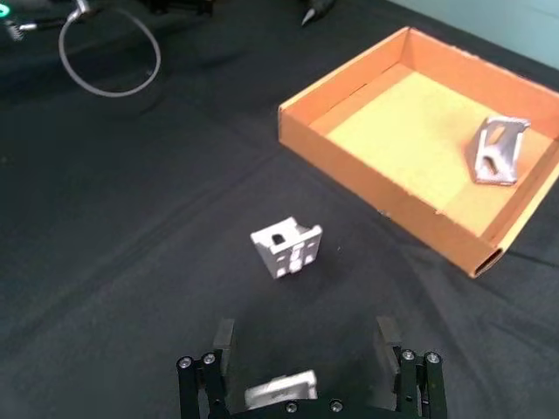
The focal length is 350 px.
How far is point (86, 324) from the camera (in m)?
0.22
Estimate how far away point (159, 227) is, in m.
0.27
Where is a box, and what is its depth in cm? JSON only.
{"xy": [367, 188], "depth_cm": 27.4}
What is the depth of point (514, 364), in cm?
21.4
